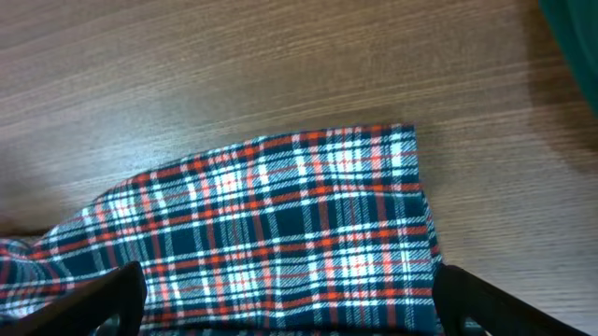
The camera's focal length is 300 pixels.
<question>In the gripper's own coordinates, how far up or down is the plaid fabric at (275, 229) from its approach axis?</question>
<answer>6.1 cm down</answer>
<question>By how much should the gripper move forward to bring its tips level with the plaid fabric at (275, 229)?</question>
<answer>10.9 cm</answer>
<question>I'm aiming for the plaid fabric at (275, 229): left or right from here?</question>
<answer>left</answer>
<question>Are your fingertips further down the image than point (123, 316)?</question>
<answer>no</answer>
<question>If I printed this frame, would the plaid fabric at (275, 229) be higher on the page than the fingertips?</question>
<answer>yes</answer>
